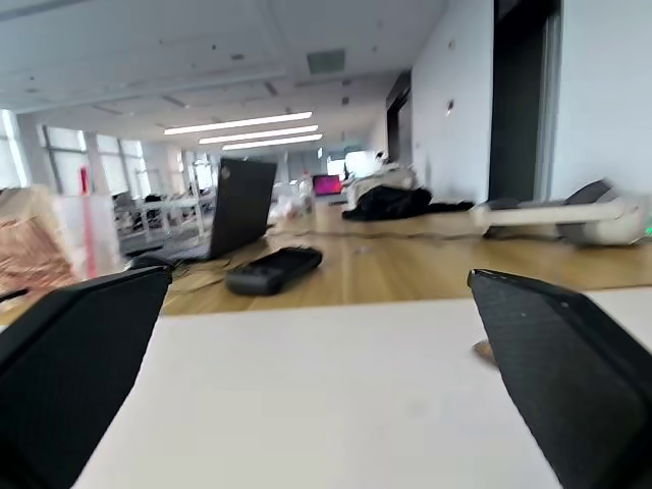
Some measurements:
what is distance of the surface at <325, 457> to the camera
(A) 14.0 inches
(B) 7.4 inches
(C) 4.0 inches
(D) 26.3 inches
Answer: (B)
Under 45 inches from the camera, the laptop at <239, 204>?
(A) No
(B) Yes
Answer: (B)
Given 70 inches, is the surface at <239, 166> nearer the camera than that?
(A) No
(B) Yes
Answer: (B)
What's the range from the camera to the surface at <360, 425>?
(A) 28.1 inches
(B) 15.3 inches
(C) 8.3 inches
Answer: (C)
